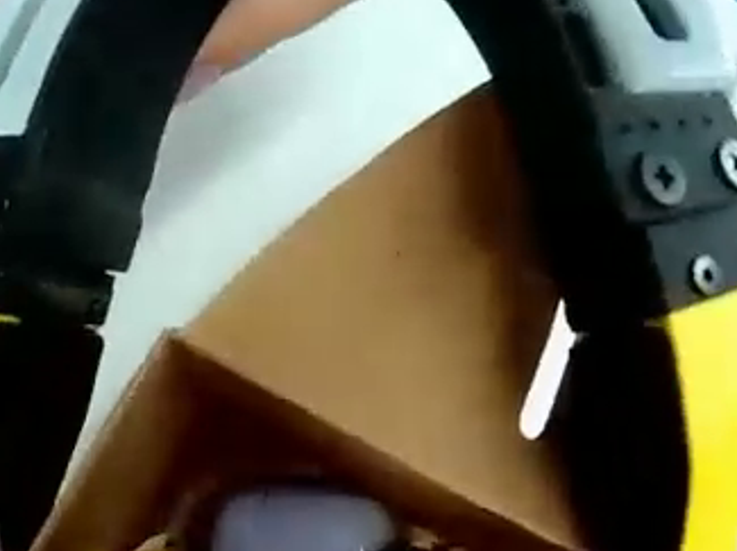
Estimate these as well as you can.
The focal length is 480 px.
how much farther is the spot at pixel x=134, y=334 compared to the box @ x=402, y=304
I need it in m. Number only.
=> 0.078
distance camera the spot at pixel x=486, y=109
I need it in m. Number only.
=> 0.071
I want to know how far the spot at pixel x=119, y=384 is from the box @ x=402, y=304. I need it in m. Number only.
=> 0.112
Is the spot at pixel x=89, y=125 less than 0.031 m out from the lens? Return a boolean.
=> false
